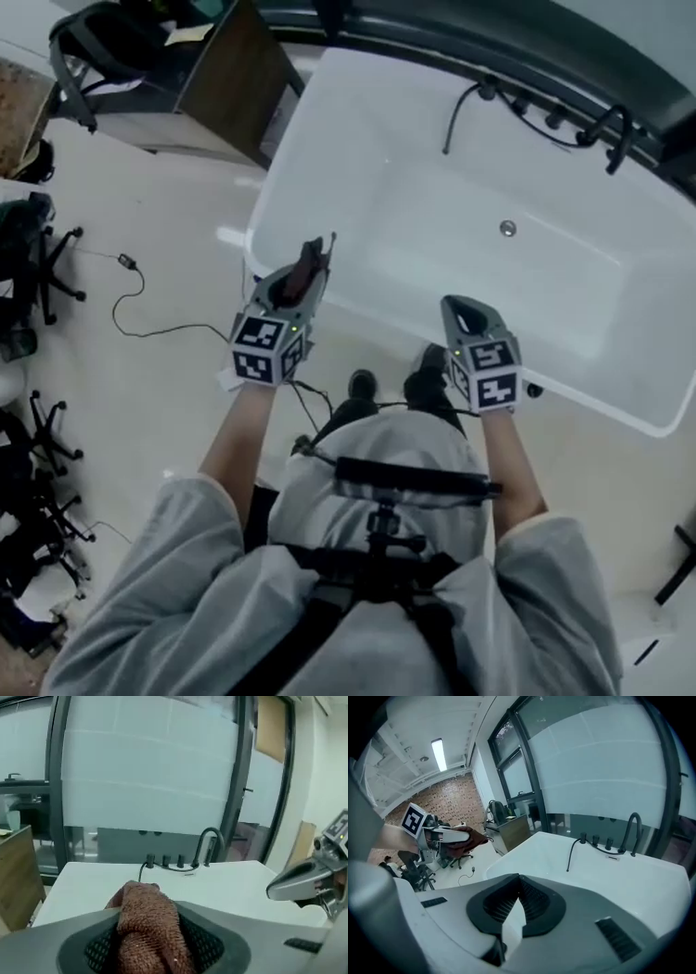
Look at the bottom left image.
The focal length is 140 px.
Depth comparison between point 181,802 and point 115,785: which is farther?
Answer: point 181,802
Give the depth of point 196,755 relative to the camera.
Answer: 118.8 cm
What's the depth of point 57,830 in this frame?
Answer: 90.3 cm
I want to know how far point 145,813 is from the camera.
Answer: 120.1 cm
